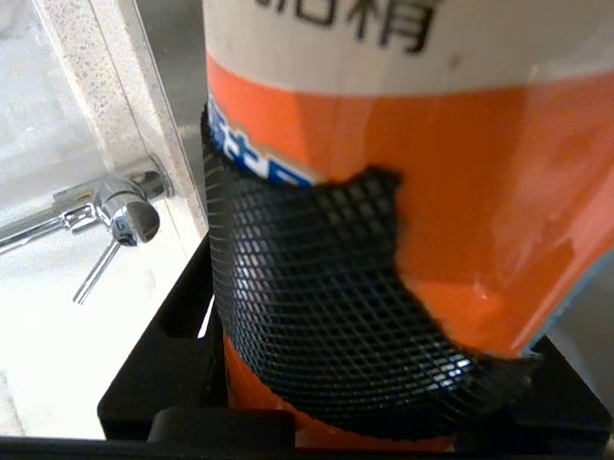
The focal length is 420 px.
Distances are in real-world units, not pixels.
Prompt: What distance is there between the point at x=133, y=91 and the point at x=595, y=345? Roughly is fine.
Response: Around 0.49 meters

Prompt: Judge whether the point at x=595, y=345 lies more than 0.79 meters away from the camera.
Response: No

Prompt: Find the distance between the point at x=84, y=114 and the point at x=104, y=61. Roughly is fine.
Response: Around 0.06 meters

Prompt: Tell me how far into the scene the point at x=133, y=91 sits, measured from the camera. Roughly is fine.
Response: Around 0.39 meters

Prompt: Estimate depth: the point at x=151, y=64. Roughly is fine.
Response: Around 0.34 meters

